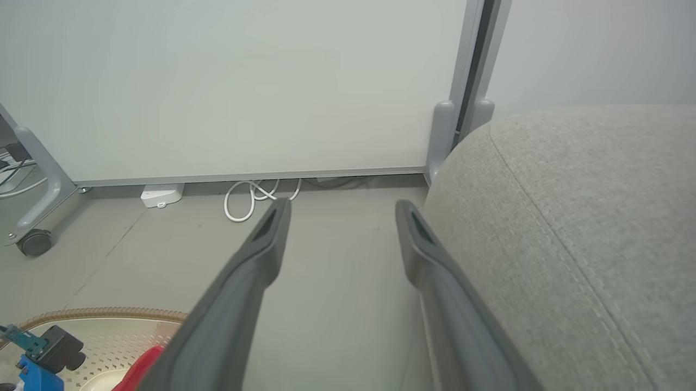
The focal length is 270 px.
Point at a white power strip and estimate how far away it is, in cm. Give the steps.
Location: (160, 196)
Edges: (140, 197), (181, 195)
Size in the image = sqrt((181 - 140)^2 + (197 - 195)^2) = 41 px
True size ≈ 10.0 cm
Depth = focal length * true size / size in the image = 270 * 10.0 / 41 = 65.9 cm
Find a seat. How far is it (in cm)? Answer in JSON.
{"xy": [587, 217], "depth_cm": 14.6}
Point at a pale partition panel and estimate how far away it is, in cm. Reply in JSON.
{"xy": [244, 81], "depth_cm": 50.2}
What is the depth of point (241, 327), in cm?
6.5
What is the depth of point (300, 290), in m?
0.493
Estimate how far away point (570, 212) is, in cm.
15.3
